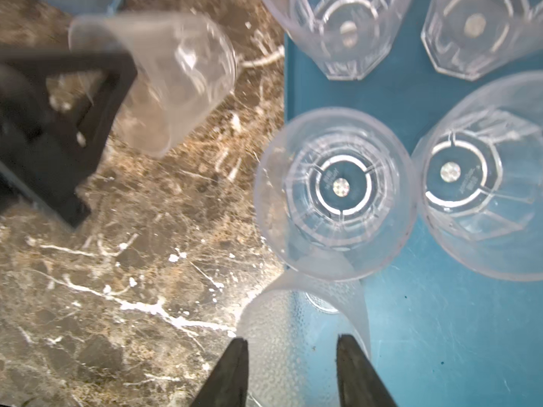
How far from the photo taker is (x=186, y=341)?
0.294 meters

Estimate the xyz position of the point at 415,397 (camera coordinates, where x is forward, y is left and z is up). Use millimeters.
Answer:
(218, -128, -160)

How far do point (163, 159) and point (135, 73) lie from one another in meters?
0.105

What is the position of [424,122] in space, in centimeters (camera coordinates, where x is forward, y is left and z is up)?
(18.9, -11.8, 5.8)

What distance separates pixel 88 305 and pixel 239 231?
223 mm

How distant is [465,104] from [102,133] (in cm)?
19.8

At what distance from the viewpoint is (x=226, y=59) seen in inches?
8.43

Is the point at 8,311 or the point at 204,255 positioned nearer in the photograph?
the point at 204,255

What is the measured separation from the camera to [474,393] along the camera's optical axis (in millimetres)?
202

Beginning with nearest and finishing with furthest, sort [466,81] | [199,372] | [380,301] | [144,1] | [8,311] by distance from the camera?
[466,81] → [380,301] → [144,1] → [199,372] → [8,311]

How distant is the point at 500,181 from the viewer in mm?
174

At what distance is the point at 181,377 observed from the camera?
0.303 m

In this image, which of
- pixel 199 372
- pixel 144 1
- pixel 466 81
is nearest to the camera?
pixel 466 81

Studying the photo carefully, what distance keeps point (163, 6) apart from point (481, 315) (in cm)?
37.3

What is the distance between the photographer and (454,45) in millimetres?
174

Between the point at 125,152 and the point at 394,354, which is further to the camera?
the point at 125,152

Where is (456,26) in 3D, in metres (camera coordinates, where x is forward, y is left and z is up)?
(0.172, -0.131, 0.117)

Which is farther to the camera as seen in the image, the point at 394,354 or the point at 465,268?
the point at 394,354

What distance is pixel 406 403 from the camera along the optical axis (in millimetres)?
222

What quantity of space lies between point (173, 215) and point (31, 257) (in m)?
0.217

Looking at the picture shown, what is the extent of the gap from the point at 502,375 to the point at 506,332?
35mm

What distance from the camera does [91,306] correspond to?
0.329 m

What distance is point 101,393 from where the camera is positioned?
346 millimetres
